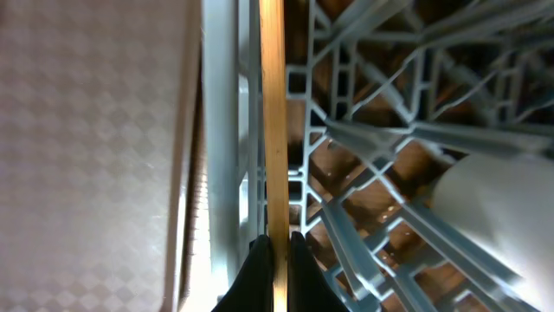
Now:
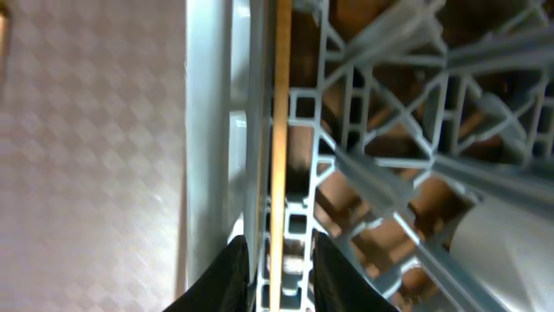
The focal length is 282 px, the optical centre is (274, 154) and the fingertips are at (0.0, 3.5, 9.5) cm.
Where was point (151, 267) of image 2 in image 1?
[143, 234]
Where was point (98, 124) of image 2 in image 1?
[90, 95]
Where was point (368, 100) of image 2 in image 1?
[353, 74]
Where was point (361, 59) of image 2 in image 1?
[346, 34]
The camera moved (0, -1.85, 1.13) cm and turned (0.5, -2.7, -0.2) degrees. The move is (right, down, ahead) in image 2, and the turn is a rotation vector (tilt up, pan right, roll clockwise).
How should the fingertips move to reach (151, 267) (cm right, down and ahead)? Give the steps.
In image 1: (143, 234)
Lens distortion: small
Without the rotation = (143, 234) rotated by (-0.5, 2.7, 0.2) degrees = (158, 235)
Disparity in y = 235 - 267 = -32 px
Pixels from centre = 235 - 154 = 81 px
Depth = (focal length × move down - pixels from centre × move ahead) / disparity = (282 × (-1.85) - 81 × 1.13) / (-32) = (-521.7 - 91.53) / (-32) = -613.23 / (-32) = 19.2 cm
Right of the camera = (x - centre x) × depth / focal length = (151 - 274) × 19.2 / 282 = -8.4 cm
Down from the camera = (y - centre y) × depth / focal length = (267 - 154) × 19.2 / 282 = 7.7 cm
From the fingertips = (right, down, depth) - fingertips = (-8.4, 7.7, 19.2) - (0.0, 3.5, 9.5) = (-8.4, 4.2, 9.7) cm
Between the fingers? no
